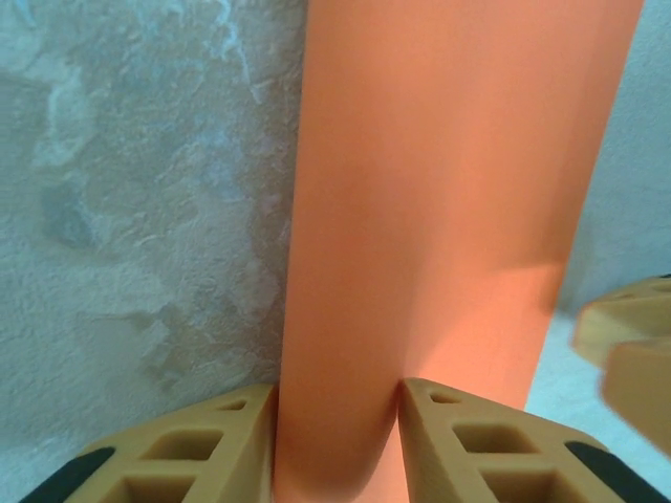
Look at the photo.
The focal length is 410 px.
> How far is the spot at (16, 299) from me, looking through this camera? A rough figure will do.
6cm
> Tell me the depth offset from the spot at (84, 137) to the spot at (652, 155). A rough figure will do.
7cm
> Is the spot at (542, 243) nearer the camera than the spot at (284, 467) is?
nope
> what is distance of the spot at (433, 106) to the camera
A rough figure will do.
8cm
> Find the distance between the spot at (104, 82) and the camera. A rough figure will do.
6cm
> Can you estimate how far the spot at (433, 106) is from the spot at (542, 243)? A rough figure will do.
6cm
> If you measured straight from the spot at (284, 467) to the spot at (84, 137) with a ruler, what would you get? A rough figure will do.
7cm
